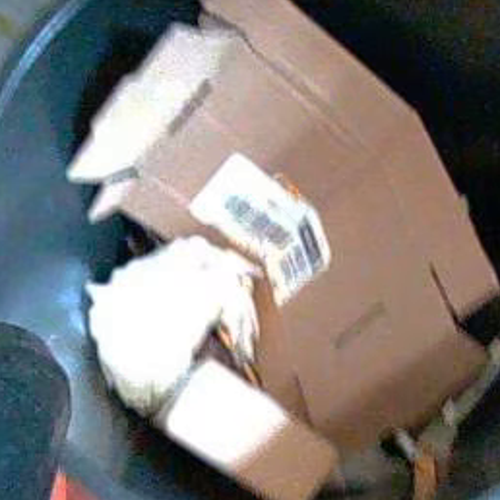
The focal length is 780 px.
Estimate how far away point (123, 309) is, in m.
0.475
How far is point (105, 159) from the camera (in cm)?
42.2
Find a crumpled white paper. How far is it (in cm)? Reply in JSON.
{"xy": [154, 318], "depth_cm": 47.5}
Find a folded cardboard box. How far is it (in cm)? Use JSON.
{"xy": [326, 262], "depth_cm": 44.6}
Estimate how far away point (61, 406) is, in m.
0.094
